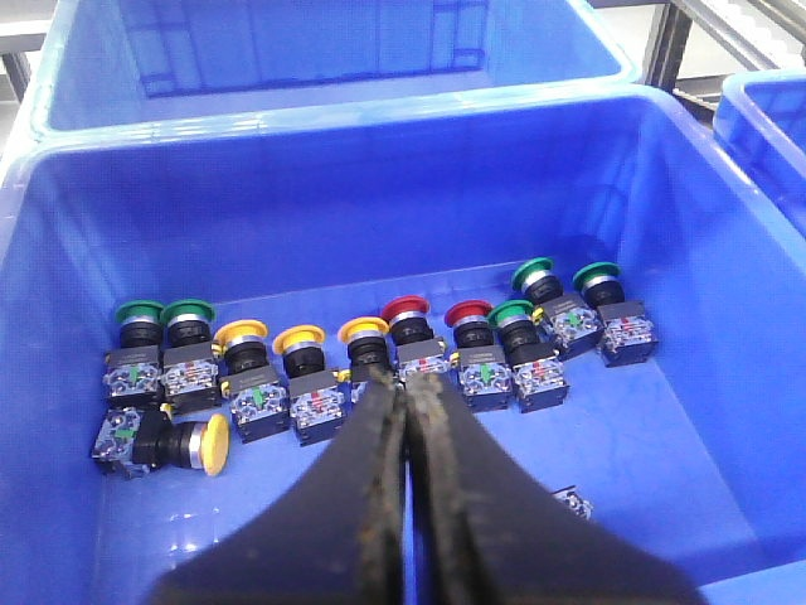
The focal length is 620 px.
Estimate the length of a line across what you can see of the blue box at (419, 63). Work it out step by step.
Real span ≈ 42.1 cm
Edge pixels: (40, 70), (627, 60)
Apparent span = √((627 − 40)² + (70 − 60)²) = 587 px
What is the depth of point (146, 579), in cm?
36.0
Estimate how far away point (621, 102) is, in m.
0.43
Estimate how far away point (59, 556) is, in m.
0.32
